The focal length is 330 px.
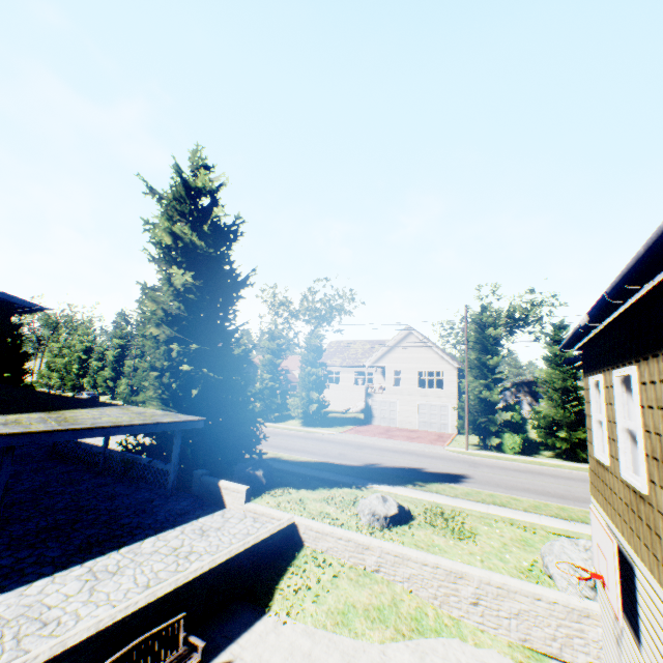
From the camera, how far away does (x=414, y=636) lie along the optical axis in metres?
7.62

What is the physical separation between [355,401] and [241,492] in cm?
3371

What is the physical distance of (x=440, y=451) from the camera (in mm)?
25891

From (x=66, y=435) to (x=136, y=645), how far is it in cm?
624

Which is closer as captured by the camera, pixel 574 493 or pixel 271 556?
pixel 271 556

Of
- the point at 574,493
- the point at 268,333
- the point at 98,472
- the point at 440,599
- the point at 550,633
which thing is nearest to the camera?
the point at 550,633

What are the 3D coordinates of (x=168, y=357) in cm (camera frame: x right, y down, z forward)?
(-709, 115, 1441)

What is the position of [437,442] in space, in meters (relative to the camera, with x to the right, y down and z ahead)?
(9.51, 9.98, 29.70)

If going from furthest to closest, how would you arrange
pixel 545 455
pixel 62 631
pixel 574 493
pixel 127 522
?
pixel 545 455 > pixel 574 493 > pixel 127 522 > pixel 62 631

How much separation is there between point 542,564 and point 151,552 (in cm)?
1097

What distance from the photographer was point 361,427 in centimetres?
3612

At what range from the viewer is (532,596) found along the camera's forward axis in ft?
24.6

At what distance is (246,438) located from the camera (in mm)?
16578

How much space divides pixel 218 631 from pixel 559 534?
444 inches

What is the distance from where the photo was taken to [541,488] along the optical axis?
1702 centimetres

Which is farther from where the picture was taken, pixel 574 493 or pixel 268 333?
pixel 268 333

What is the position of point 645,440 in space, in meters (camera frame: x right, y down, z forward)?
(3.91, 1.36, 4.12)

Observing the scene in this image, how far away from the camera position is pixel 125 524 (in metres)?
10.2

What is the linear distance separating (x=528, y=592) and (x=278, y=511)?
7236mm

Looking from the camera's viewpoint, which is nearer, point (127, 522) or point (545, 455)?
point (127, 522)

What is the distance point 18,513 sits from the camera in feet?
34.9

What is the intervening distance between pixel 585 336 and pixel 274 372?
35.8 m

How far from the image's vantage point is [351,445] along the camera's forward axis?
26.1 metres
